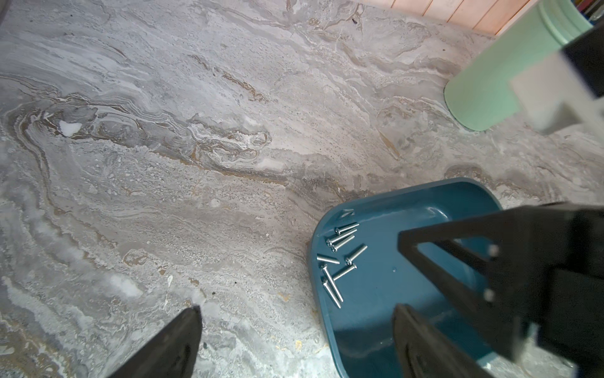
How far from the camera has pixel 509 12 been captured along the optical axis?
0.45 meters

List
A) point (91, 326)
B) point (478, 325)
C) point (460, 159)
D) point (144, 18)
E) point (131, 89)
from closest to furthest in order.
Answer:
1. point (478, 325)
2. point (91, 326)
3. point (131, 89)
4. point (144, 18)
5. point (460, 159)

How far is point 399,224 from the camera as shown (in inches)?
11.13

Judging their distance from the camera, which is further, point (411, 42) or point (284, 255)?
point (411, 42)

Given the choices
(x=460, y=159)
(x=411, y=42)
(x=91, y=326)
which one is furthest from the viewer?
(x=411, y=42)

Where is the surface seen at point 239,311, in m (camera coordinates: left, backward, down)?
(0.060, -0.221, 0.115)

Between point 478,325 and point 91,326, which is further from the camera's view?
point 91,326

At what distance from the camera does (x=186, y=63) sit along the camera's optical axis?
0.28 m

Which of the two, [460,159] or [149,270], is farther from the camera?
[460,159]

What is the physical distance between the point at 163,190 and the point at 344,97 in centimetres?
27.3

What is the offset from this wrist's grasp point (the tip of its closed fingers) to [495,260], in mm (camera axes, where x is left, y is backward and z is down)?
(-96, -6, -20)

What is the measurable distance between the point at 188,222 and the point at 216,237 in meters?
0.03

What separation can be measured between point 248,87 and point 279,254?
0.705 ft

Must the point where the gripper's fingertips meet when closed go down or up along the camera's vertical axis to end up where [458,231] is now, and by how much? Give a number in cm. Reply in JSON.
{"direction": "up", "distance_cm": 3.0}

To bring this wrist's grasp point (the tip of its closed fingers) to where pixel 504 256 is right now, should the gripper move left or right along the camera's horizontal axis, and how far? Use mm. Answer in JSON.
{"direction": "right", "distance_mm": 97}

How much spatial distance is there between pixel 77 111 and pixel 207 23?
200 millimetres

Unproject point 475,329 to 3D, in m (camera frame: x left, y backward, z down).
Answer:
(-0.094, -0.111, 0.067)

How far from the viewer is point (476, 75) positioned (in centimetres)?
31.9

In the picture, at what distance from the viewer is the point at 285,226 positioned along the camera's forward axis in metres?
0.25

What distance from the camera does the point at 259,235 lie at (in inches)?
9.66

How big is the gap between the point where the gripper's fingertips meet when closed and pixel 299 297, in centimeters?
15.3

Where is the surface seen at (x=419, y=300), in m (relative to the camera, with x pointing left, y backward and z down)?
(-0.151, -0.260, 0.124)

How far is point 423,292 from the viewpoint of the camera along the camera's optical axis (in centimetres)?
26.4

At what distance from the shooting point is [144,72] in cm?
27.0

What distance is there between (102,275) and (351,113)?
0.35 meters

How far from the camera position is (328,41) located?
34.7 centimetres

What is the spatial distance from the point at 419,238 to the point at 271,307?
16.4cm
